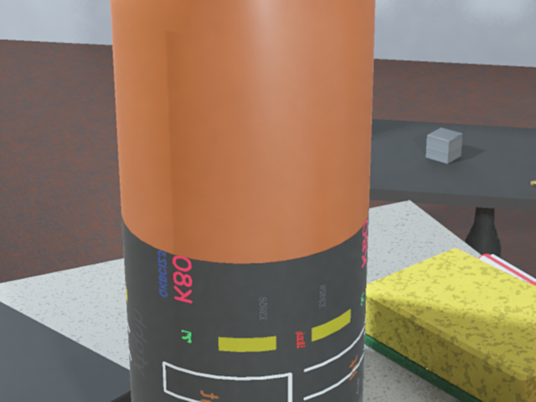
Taking depth into account, pixel (229,157) and pixel (256,343) are 6.9 centimeters apart.
In camera coordinates, pixel (482,359) has a depth of 62.2 centimeters.
Relative to the camera, pixel (96,268) sits at a depth of 76.8 centimeters.
The distance between the lens and pixel (267,389) is 46.2 centimeters.
The estimated distance from pixel (96,268) to pixel (525,324) is 25.3 centimeters.
Along the camera's viewing axis, pixel (205,177) is 42.9 centimeters out.
The distance from pixel (482,359) to pixel (205,177) is 24.1 centimeters.
Measured from the camera, the closer of pixel (525,324) and pixel (256,343) is pixel (256,343).
